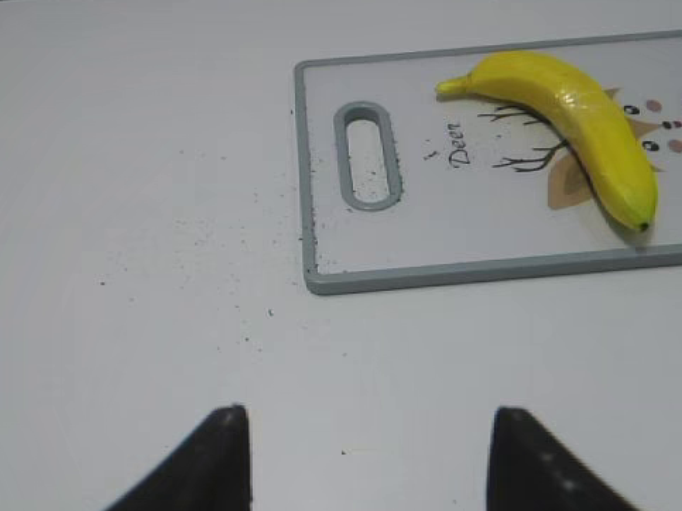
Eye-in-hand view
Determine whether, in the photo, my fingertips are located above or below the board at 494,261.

below

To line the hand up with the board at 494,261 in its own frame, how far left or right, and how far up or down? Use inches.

right 3.1 inches, down 2.6 inches

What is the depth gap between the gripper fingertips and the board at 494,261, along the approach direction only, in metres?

0.293 metres

